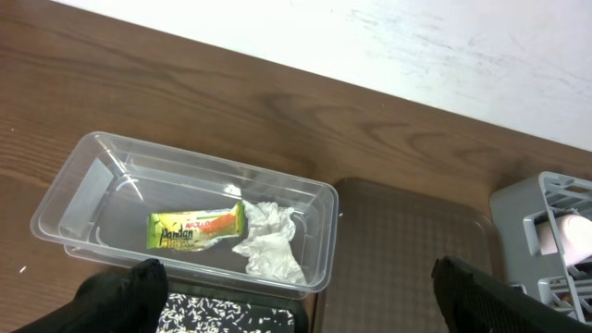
Prompt: Is the yellow-green wrapper at pixel (x=196, y=229) beyond where the jaws end up after a 0.5 m advance along their pointing direction? Yes or no?
Response: No

Prompt: Is the white napkin at pixel (x=267, y=242) beyond where the jaws end up after a 0.39 m advance along their pointing direction? Yes or no?
Response: No

Prompt: How far to the side of the end effector does the white napkin at pixel (x=267, y=242) lie?
Response: 0.040 m to the left

Prompt: Estimate the left/right move needed to align the gripper with the yellow-green wrapper at pixel (x=196, y=229).
Response: 0.141 m to the left

